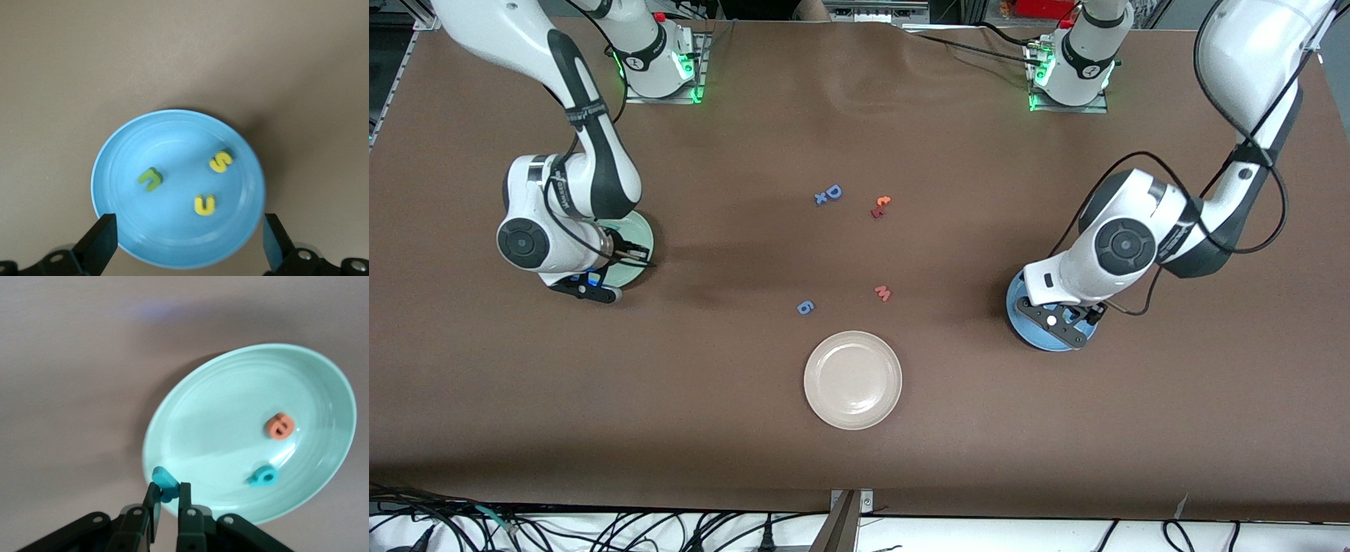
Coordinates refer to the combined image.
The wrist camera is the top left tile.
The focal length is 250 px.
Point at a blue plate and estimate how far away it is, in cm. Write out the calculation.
Location: (122, 168)
Edge pixels: (129, 121), (229, 256)
Apparent size = sqrt((229 - 129)**2 + (256 - 121)**2) = 168 px
Real size ~ 19.7 cm
Distance = focal length * real size / apparent size = 250 * 19.7 / 168 = 29.3 cm
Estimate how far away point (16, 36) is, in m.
0.27
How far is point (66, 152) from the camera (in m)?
0.30
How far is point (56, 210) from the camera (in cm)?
31.8
